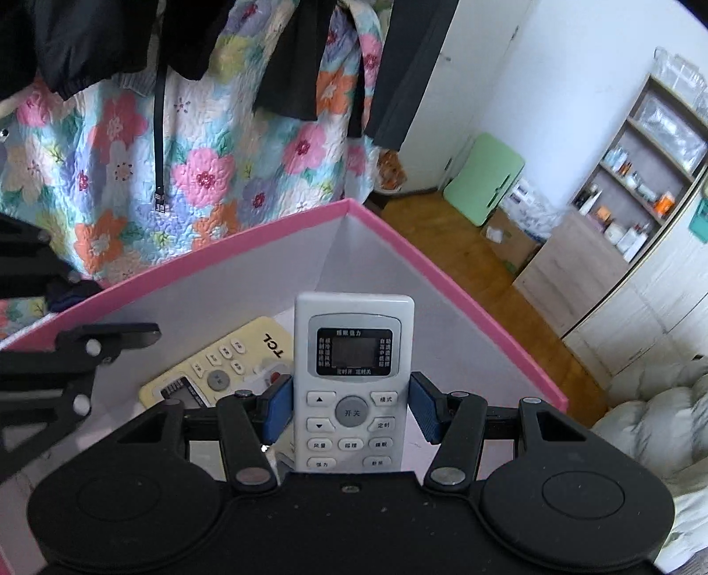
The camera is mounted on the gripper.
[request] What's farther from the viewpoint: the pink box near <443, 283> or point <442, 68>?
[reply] Point <442, 68> is the more distant one.
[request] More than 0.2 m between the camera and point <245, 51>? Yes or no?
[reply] Yes
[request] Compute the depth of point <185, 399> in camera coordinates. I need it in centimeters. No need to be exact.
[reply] I'd estimate 19 cm.
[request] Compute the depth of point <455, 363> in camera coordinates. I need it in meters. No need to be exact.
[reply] Close to 0.22 m.
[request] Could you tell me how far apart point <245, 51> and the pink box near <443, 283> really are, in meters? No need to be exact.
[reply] ~0.63 m
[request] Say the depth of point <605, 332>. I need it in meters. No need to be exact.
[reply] 1.39 m.
